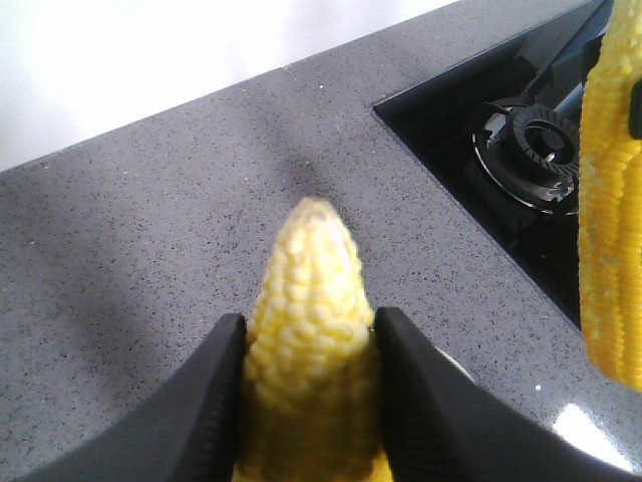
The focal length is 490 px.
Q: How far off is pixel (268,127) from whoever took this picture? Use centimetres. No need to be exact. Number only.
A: 55
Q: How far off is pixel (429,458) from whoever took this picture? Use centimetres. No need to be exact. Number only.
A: 6
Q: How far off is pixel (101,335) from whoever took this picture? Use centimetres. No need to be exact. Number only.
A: 40
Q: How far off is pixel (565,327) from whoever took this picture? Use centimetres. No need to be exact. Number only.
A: 50
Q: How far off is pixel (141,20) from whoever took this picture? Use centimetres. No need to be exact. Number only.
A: 41
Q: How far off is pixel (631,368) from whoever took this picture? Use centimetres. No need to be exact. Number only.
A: 23
